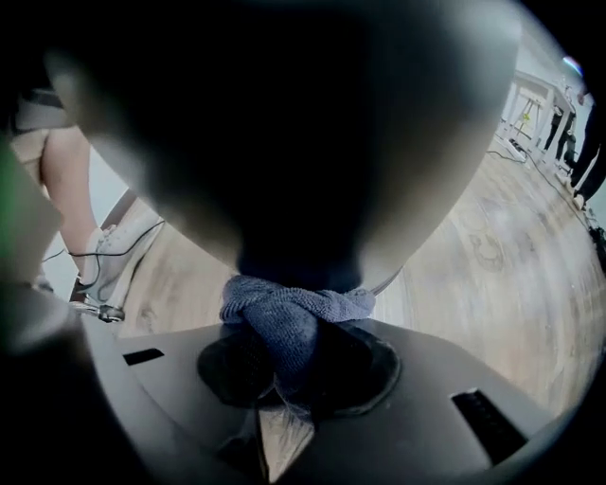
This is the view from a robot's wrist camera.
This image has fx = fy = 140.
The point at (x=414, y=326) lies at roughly 9.8 centimetres from the camera.
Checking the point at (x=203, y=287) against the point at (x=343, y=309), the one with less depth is the point at (x=343, y=309).
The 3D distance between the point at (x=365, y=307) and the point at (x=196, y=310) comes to 19.7 centimetres.
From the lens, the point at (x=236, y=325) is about 7.6 centimetres away.
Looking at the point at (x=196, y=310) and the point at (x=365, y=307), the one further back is the point at (x=196, y=310).
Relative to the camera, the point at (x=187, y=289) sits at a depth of 17.1 centimetres.
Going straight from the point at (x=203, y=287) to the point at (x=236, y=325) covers 13.3 centimetres.
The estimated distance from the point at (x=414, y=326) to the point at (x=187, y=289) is 27.9 centimetres.
